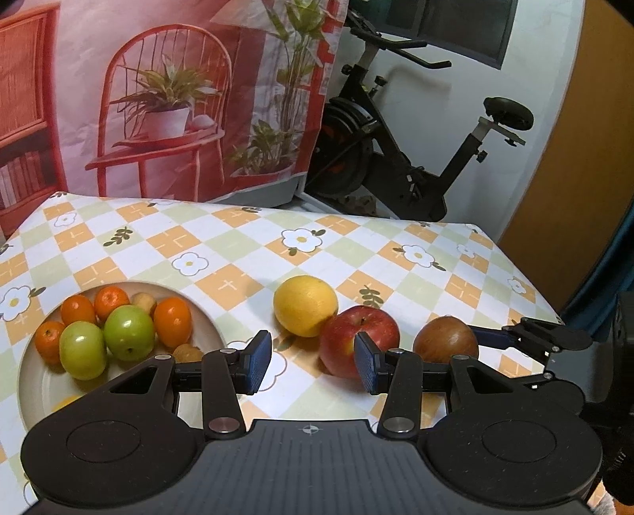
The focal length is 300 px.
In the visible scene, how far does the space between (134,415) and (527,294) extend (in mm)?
550

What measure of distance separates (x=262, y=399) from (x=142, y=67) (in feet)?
2.514

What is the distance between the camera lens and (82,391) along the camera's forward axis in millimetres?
174

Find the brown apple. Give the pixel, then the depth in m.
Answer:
[445,340], 0.238 m

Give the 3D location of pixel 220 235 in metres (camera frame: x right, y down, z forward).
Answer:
(-0.120, -0.043, 0.380)

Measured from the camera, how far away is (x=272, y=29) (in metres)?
0.725

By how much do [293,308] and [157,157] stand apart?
71.5cm

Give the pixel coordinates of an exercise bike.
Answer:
[396, 158]

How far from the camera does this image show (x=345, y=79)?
3.817ft

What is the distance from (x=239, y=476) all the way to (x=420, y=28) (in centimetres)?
177.3

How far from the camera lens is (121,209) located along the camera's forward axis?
1.259 ft

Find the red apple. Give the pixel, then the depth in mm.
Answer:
[340,344], 223 mm

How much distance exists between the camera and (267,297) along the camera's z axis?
311 millimetres

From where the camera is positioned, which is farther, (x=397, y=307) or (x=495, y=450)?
(x=397, y=307)

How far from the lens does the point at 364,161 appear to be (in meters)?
1.253

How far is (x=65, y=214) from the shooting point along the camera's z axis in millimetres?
346

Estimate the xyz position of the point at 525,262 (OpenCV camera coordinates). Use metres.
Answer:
(0.645, -0.015, 0.721)

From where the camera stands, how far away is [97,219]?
353 mm

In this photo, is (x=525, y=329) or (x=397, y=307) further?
(x=397, y=307)

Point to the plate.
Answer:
(35, 396)

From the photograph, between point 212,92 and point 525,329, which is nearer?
point 525,329
